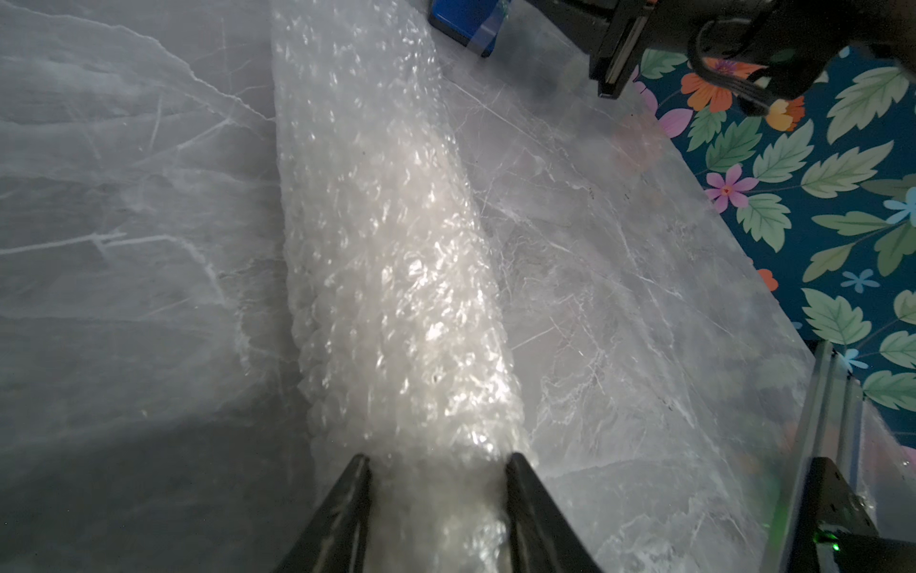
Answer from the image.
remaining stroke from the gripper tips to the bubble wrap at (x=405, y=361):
11 mm
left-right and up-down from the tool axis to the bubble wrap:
11 mm left, then 29 mm up
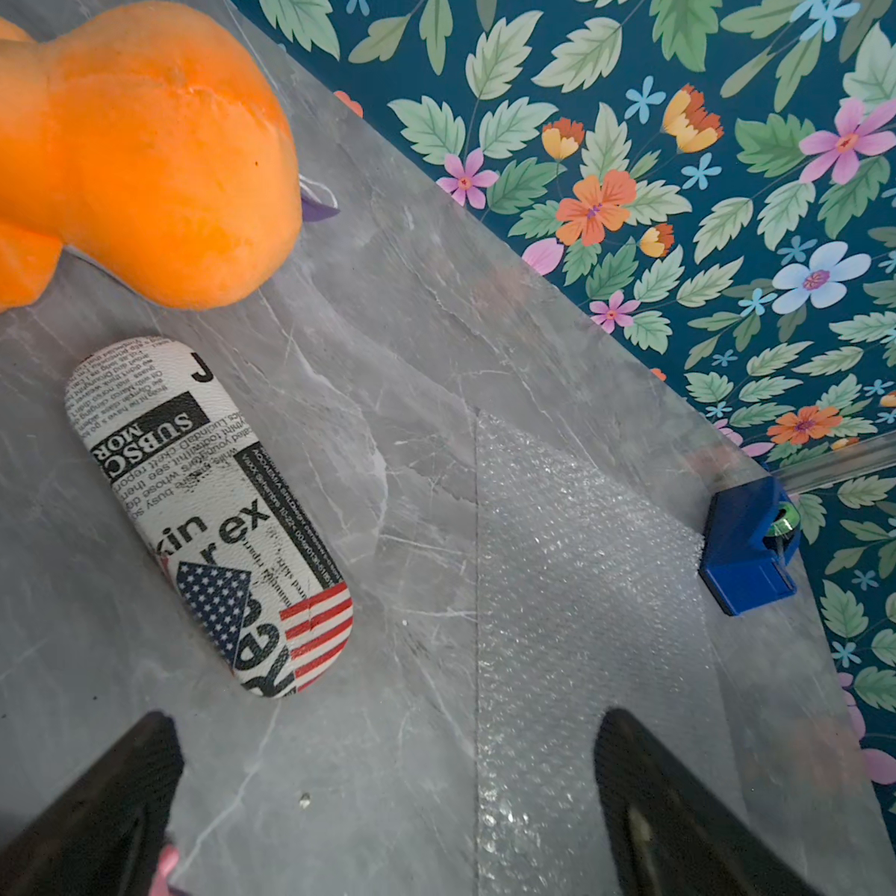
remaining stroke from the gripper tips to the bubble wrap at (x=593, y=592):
240 mm
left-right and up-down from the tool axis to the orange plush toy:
110 mm left, then 100 mm up
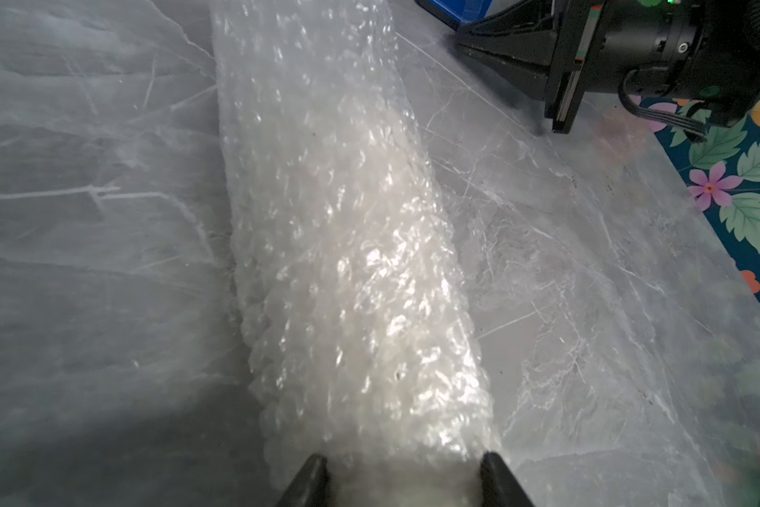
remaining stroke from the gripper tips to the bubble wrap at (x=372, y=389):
8 mm
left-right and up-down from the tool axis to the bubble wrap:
11 mm left, then 20 mm up
